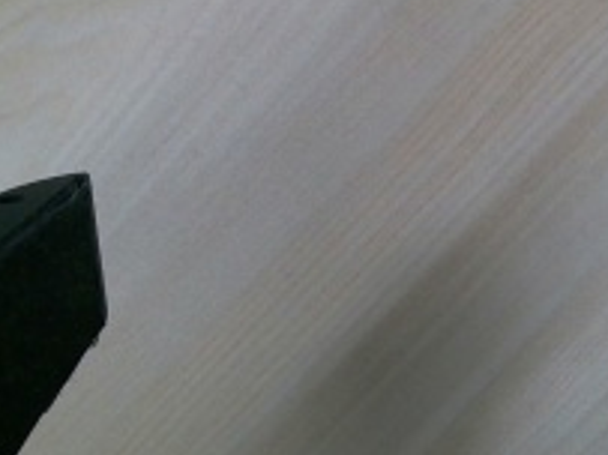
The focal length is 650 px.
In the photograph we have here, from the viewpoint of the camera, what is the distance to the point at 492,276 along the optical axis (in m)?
0.15

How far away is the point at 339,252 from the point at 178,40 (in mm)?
69

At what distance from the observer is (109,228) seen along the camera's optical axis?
16.8 centimetres

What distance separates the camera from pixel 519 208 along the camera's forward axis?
15.3 cm

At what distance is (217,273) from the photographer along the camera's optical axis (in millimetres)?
163

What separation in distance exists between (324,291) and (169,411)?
1.84 inches

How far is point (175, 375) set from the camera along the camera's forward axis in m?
0.16

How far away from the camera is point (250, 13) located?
16.7 cm

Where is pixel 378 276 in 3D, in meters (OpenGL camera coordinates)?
(0.018, -0.012, -0.157)

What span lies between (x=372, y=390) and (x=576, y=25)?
0.10 m

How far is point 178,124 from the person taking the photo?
16.8 cm

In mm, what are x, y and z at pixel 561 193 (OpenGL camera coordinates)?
(62, 8, -152)

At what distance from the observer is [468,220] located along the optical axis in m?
0.15

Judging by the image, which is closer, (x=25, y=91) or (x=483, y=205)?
(x=483, y=205)

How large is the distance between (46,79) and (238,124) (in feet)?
0.17

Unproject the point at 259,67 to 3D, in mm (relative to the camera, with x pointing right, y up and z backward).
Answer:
(-11, 41, -166)

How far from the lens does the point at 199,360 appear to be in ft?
0.53

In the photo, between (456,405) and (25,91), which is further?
(25,91)

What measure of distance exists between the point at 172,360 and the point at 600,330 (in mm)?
102

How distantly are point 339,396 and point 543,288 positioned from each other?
5.5 cm
